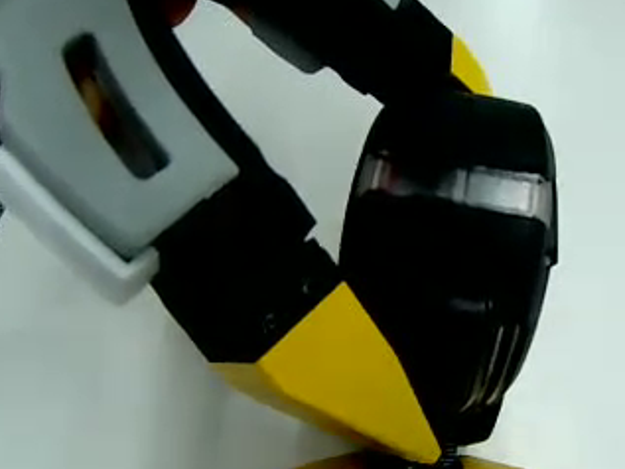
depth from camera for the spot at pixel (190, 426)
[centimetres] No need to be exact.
14 cm

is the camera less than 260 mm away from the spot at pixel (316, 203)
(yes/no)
yes

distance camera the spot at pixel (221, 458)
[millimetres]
130 mm

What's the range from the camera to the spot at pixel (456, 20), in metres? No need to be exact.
0.26 m

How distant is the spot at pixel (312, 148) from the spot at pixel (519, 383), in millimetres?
144 mm

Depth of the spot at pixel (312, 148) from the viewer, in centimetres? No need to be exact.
21 cm

